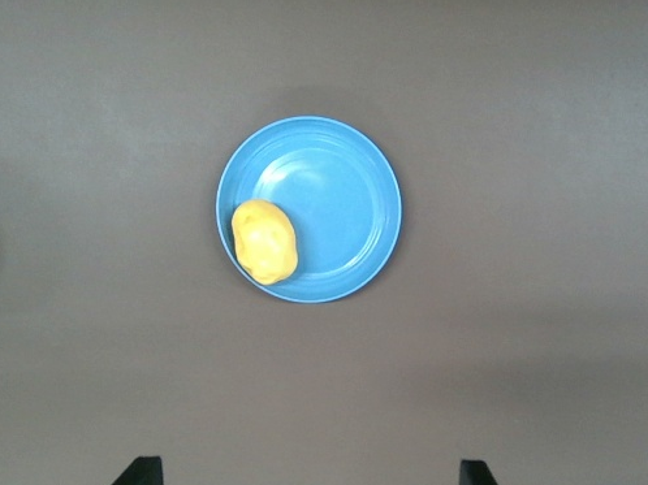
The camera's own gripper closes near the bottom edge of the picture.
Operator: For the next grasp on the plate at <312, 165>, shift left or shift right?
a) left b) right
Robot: a)
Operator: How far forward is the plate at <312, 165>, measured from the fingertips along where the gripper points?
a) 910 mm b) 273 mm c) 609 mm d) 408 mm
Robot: d)
